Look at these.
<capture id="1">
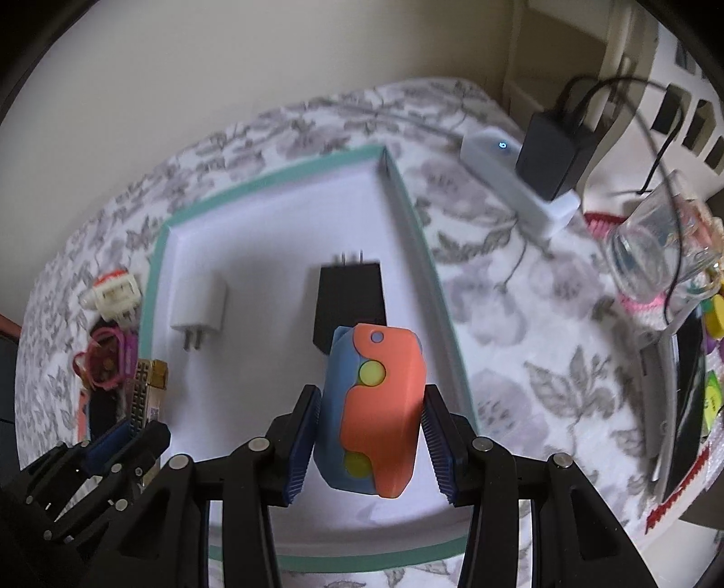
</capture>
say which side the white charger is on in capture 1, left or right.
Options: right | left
left
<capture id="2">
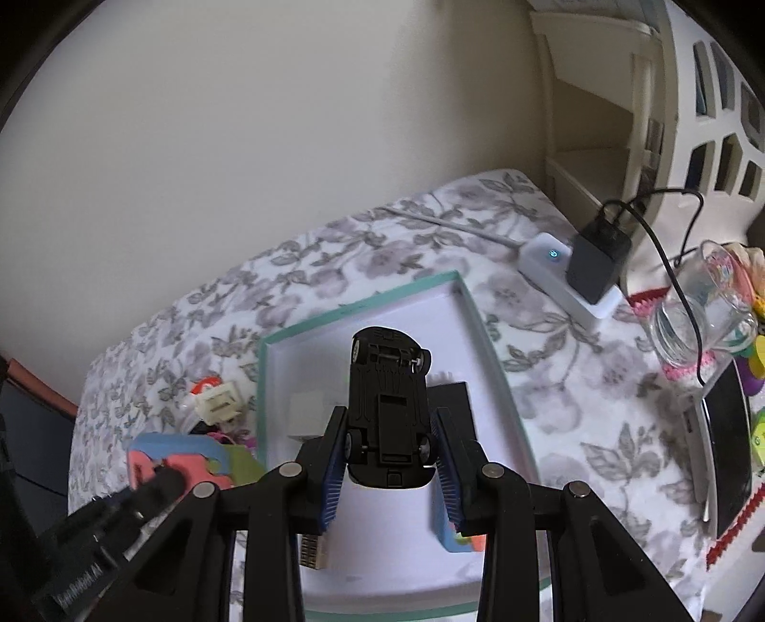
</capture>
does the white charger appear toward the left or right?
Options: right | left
right
